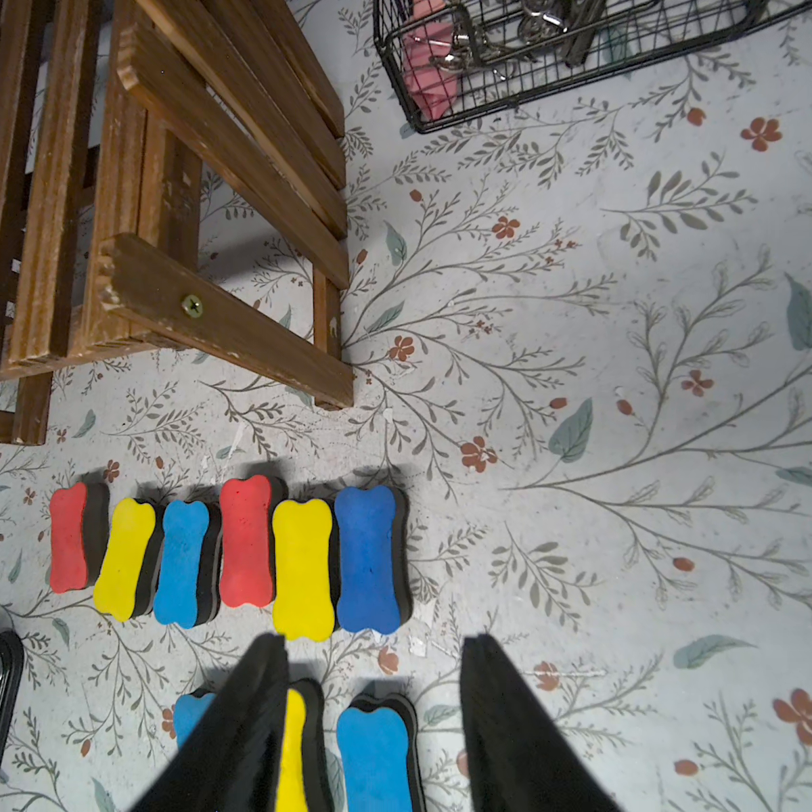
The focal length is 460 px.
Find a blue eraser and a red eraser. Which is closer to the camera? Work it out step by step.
Blue eraser: pixel (368, 511), depth ≈ 24.8 cm
Red eraser: pixel (251, 497), depth ≈ 27.9 cm
Compare the depths: 24.8 < 27.9
Closer: blue eraser
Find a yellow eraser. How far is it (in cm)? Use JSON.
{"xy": [300, 520], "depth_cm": 26.4}
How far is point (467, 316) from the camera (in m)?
0.271
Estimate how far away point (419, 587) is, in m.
0.252
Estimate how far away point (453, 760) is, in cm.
23.0
